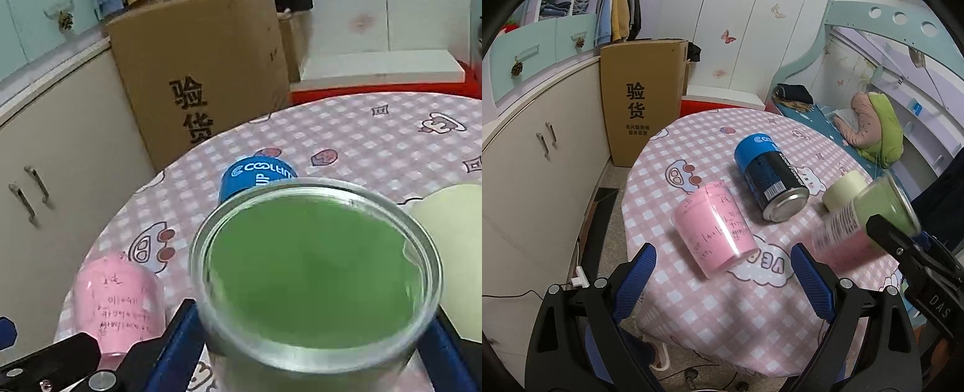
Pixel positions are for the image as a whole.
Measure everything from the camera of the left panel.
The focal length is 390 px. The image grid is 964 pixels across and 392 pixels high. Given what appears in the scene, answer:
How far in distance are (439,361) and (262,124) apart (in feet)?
1.378

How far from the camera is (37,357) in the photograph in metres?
0.125

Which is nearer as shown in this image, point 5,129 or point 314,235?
point 314,235

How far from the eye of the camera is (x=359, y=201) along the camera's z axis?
11.8 centimetres

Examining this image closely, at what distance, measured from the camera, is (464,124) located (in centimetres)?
37.6

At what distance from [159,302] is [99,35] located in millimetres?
1180

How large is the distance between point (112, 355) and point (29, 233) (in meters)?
0.745

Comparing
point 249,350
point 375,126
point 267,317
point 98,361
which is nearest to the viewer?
point 249,350

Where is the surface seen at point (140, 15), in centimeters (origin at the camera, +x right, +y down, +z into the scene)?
(-29.6, -49.6, 97.4)

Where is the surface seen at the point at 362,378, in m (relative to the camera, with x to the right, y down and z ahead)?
(0.029, 0.045, 0.084)

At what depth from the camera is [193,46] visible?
0.998 metres

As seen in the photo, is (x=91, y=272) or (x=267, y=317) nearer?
(x=267, y=317)

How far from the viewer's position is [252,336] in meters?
0.093

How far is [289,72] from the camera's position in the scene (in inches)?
53.79

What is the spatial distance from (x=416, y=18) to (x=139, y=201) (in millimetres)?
1506

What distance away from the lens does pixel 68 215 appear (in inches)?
36.90

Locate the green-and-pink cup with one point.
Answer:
(314, 294)

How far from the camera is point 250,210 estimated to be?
4.81 inches
